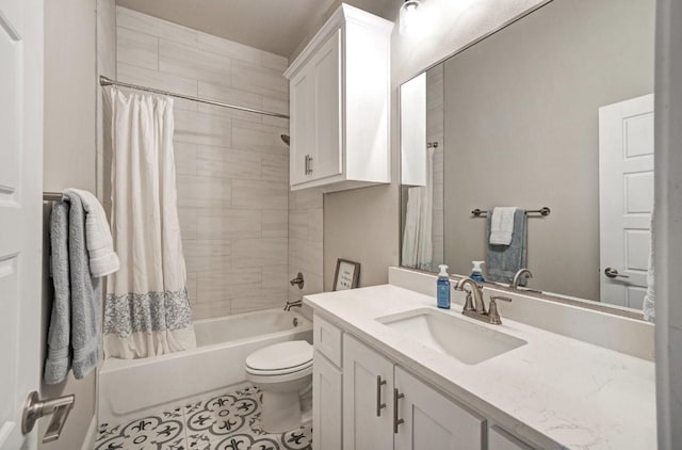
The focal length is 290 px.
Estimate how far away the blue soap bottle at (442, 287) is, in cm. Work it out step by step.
Opposite edges: (443, 264), (443, 309)
Real span: about 18.7 cm
Span in the image = 309 - 264 = 45 px
Distance from the camera = focal length * real span / span in the image = 290 * 18.7 / 45 = 120.5 cm
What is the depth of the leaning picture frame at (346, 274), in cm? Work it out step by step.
Opposite edges: (343, 258), (343, 290)
Real span: about 21.6 cm
Span in the image = 290 - 258 = 32 px
Distance from the camera = focal length * real span / span in the image = 290 * 21.6 / 32 = 195.8 cm
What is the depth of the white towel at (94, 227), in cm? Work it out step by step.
Opposite edges: (77, 188), (108, 275)
Real span: about 30.5 cm
Span in the image = sqrt((108 - 77)^2 + (275 - 188)^2) = 92 px
Distance from the camera = focal length * real span / span in the image = 290 * 30.5 / 92 = 96.1 cm
